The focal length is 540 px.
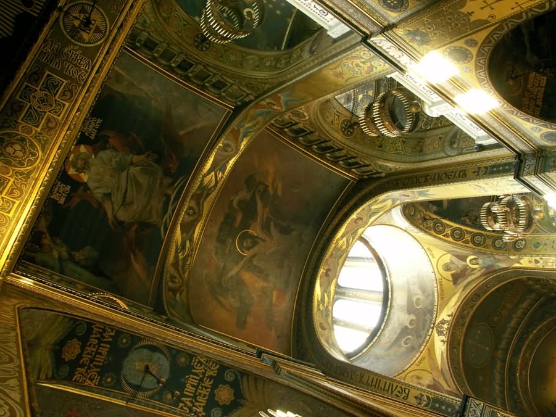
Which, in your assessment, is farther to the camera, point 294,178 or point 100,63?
point 294,178

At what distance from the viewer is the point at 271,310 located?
1001 cm

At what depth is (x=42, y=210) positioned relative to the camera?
16.8 ft

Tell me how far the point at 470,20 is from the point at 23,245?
15.3 feet

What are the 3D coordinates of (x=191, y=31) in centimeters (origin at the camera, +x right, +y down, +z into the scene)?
(-120, -245, 751)

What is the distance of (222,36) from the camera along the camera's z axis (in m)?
6.85

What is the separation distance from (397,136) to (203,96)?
3.06 m

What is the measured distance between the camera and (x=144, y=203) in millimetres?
8544

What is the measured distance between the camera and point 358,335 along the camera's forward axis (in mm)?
11793

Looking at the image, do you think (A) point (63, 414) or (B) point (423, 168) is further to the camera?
(B) point (423, 168)

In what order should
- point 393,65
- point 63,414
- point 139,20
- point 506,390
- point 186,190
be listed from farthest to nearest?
point 506,390
point 186,190
point 139,20
point 393,65
point 63,414

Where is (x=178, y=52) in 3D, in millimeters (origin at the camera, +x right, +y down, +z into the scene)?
(-1420, -2222, 7694)

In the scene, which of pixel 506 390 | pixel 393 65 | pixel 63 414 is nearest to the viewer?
pixel 63 414

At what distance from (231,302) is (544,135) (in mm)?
5669

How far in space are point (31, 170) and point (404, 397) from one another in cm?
583

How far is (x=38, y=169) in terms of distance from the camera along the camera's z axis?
484cm

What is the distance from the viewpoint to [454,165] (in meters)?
8.36

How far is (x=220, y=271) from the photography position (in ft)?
31.1

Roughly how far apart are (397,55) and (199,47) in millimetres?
3159

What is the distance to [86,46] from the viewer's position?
15.5 feet

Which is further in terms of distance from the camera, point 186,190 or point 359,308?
point 359,308

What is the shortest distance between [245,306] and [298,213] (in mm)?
1961

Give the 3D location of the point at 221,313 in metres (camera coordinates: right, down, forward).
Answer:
(-0.98, 1.81, 9.35)
